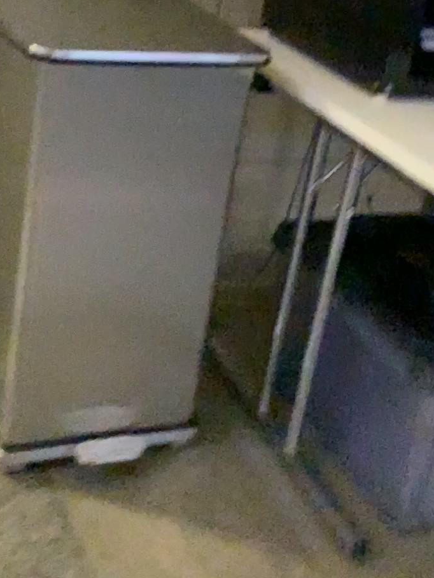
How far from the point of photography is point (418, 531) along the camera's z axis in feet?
6.04

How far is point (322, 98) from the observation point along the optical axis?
1594mm

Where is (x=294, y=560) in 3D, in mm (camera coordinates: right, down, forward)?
(126, 443, 1727)

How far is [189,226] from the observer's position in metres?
1.69

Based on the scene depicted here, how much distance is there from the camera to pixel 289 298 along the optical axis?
1999mm

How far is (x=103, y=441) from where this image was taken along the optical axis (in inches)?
72.9

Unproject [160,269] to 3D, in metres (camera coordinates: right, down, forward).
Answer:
(-0.10, -0.03, 1.71)

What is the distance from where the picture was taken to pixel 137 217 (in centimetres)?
162

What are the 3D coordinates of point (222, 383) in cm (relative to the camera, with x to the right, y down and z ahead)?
(1, 20, 219)

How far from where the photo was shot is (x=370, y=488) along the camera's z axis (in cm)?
182

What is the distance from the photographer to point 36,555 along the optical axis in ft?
5.33

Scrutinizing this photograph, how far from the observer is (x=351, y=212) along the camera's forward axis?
6.99 ft
